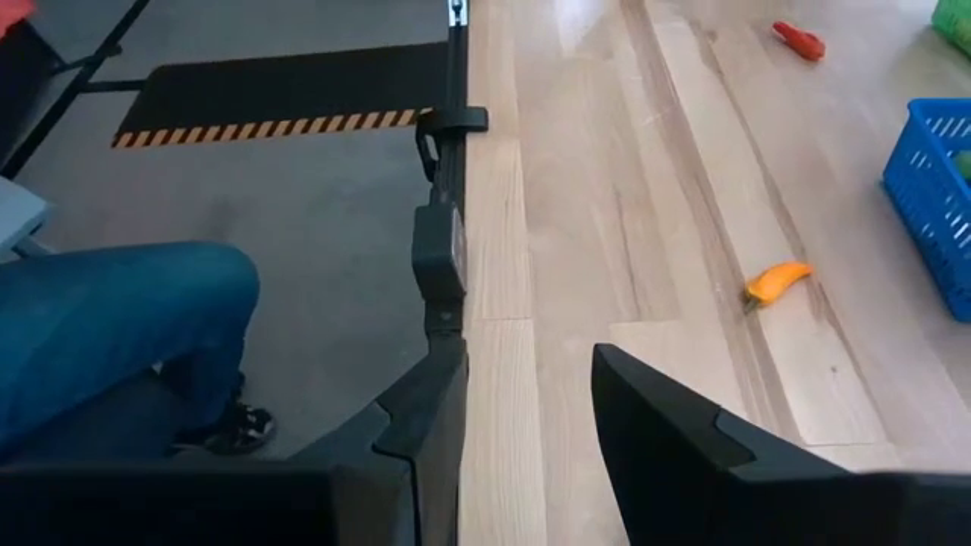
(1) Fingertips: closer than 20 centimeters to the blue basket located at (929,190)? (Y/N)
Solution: N
